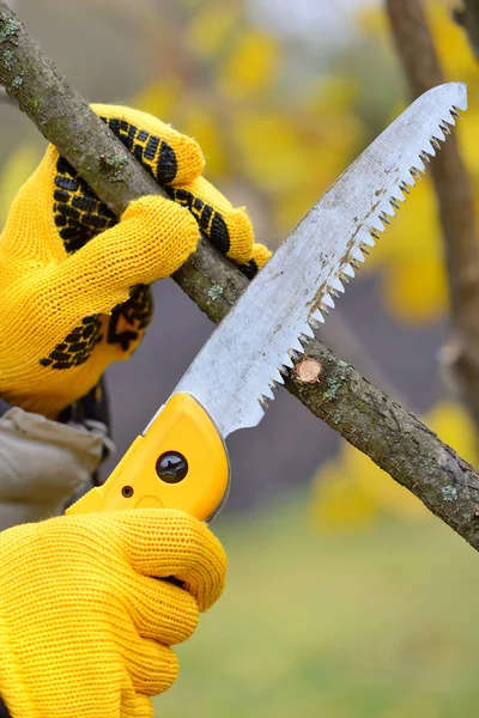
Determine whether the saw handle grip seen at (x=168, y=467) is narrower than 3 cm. no
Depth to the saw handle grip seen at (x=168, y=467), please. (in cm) 55.3
